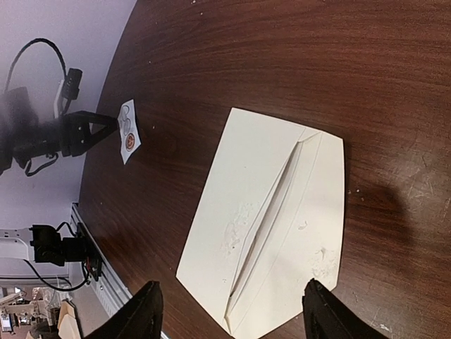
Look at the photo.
Operator: The small white sticker card is the target. How far do I shift sideways and vertically to align (cm)?
Robot: left: 19.3 centimeters; up: 0.9 centimeters
Operator: The brown round sticker is on the left or the right of the end effector?
Robot: left
